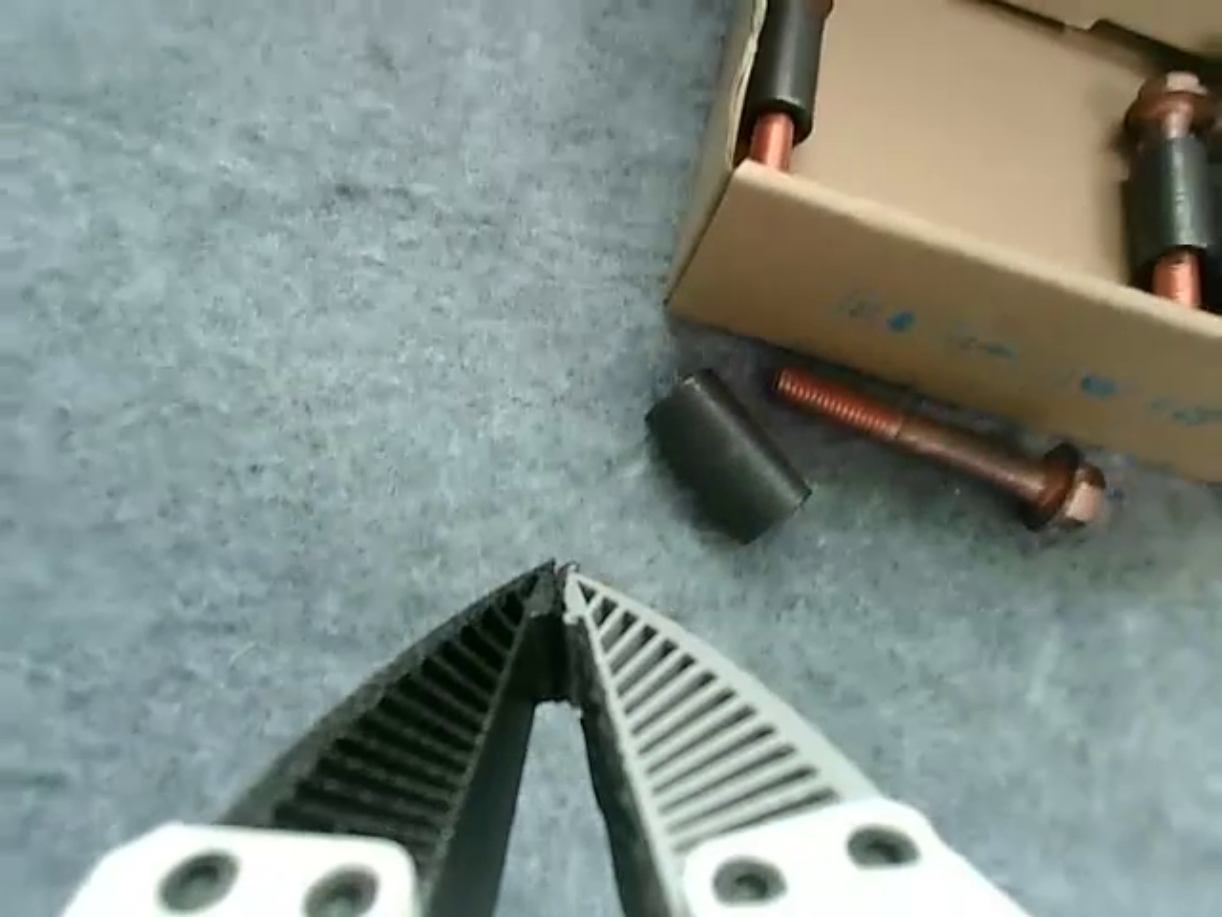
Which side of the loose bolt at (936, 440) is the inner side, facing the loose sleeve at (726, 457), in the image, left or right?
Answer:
left
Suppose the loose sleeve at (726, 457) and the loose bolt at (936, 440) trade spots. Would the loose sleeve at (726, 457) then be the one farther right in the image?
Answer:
yes
